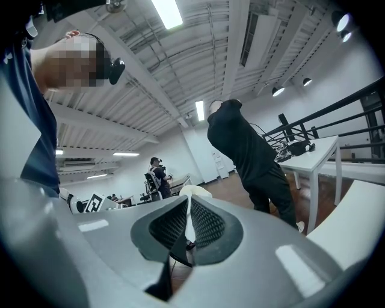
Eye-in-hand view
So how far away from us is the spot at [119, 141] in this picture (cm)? 299.5
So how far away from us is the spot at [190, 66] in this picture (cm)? 155.0
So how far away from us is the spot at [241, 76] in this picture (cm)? 224.9
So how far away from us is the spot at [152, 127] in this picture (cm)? 333.3
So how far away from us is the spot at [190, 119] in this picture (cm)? 394.7
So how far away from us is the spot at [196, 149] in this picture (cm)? 385.4
